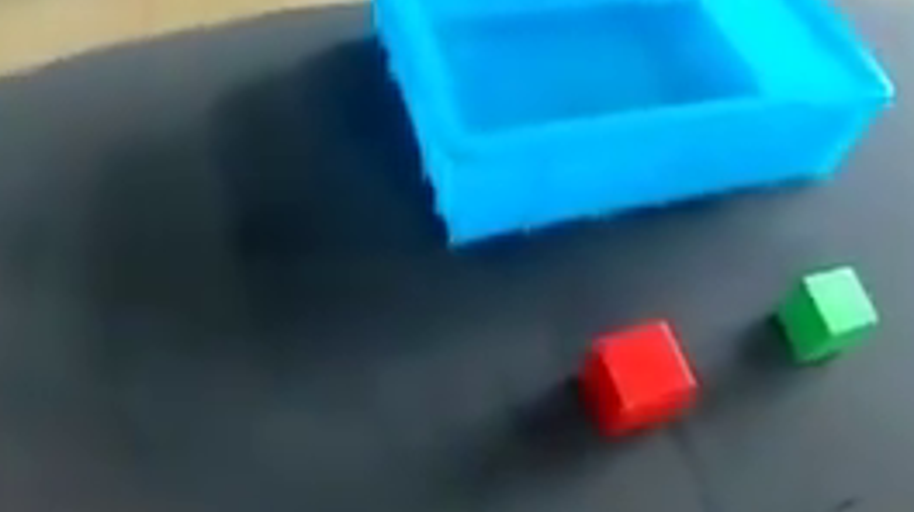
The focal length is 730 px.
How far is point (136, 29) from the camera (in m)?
1.352
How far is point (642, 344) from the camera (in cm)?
27.4
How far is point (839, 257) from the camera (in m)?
0.345
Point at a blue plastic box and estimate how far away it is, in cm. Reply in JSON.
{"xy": [593, 57], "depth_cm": 38.7}
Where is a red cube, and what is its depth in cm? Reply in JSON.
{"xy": [638, 382], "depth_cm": 26.7}
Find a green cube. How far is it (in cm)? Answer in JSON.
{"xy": [822, 316], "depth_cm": 29.2}
